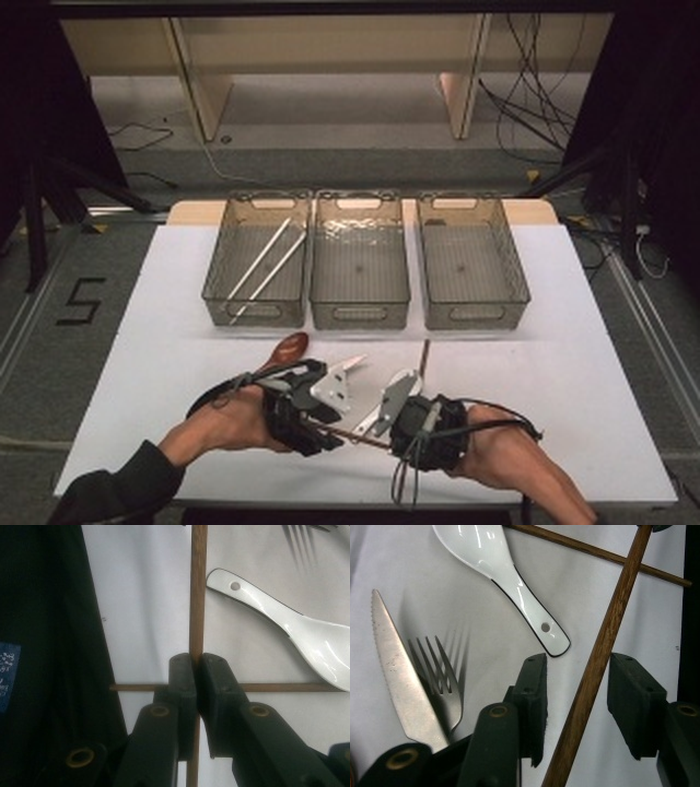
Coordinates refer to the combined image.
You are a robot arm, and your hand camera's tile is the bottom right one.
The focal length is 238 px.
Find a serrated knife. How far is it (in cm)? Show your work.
Position in the image: (395, 673)
Edges: (386, 680), (413, 667)
Size in pixels = √((413 - 386)² + (680 - 667)²) = 30 px
Actual size ≈ 1.8 cm
Depth = focal length × actual size / size in pixels = 238 × 1.8 / 30 = 14.3 cm
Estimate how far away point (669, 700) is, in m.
0.156
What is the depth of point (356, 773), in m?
0.151
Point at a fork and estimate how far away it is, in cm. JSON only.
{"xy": [444, 683], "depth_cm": 16.0}
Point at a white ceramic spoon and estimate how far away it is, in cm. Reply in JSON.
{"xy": [501, 574], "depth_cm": 16.5}
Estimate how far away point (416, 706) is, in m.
0.146
